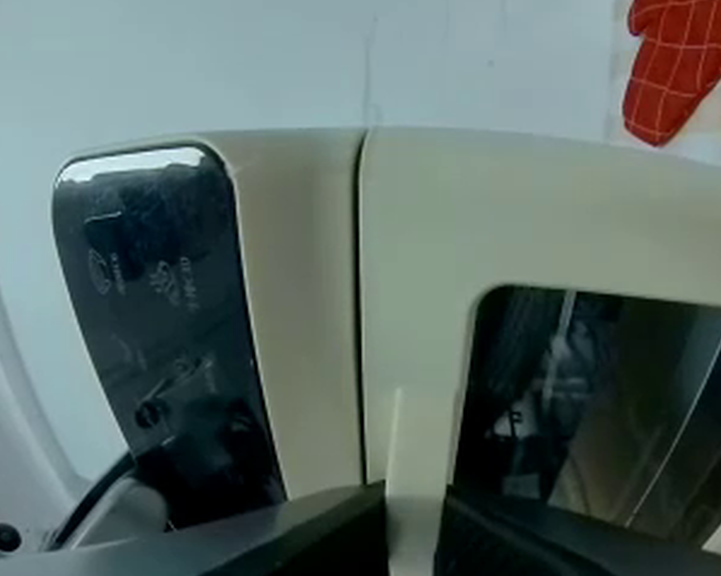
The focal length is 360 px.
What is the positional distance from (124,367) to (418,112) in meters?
0.401

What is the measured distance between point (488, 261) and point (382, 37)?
0.420 metres

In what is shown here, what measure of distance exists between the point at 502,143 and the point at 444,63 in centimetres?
37.7

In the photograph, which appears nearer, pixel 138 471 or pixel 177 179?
pixel 177 179

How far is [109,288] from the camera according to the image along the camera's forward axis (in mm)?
110

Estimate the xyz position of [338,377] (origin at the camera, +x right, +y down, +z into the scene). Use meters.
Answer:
(-0.006, 0.025, 0.099)

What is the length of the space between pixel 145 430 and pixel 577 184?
15.8 centimetres

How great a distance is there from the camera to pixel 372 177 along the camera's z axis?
8.3 cm

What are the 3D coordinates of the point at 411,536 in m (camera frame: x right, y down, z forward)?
(0.014, 0.077, 0.098)

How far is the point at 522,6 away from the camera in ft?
1.072

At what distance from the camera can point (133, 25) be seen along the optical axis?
46.5cm

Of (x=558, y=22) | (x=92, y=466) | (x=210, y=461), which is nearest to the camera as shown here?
(x=210, y=461)

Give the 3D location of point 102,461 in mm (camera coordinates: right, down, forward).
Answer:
(-784, 495, 925)

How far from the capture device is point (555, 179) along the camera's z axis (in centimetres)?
7.2

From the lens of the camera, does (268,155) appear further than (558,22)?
No

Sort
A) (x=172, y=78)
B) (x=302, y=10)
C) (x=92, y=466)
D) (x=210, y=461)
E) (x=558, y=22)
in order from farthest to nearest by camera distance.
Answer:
(x=92, y=466)
(x=172, y=78)
(x=302, y=10)
(x=558, y=22)
(x=210, y=461)

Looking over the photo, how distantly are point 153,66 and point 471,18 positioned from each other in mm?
453

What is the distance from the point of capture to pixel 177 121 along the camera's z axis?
500mm

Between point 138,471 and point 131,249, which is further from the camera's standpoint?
point 138,471

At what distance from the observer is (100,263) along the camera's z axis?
10.9 centimetres

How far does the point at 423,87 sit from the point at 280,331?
397 mm

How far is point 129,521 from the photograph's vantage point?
0.113m

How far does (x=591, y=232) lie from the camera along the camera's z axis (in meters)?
0.072
